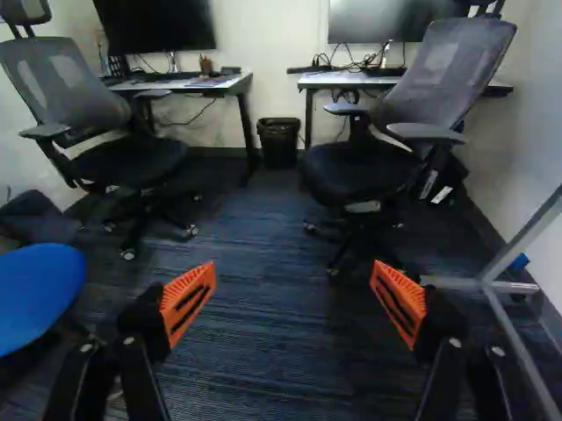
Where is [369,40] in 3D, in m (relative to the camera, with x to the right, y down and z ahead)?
(0.531, -1.183, 1.359)

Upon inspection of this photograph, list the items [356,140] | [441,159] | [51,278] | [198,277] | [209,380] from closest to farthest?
[198,277], [51,278], [441,159], [209,380], [356,140]

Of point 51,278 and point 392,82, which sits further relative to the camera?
point 392,82

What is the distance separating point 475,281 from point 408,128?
84.6cm

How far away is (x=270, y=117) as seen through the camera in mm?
1883

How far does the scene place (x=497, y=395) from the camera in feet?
0.265

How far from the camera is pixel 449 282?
3.198ft

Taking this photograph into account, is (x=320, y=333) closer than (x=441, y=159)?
No

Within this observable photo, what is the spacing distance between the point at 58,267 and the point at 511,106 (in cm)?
205.8

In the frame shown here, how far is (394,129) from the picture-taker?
1.819ft

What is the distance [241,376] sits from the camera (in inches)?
31.25

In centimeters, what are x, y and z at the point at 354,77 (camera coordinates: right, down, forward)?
(40.8, -88.7, 129.5)

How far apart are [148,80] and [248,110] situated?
77.0 cm

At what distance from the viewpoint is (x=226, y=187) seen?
5.792ft

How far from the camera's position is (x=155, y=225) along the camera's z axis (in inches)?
56.18

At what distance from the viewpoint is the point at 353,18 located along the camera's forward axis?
129.4 cm

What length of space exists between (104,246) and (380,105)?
175.9 centimetres
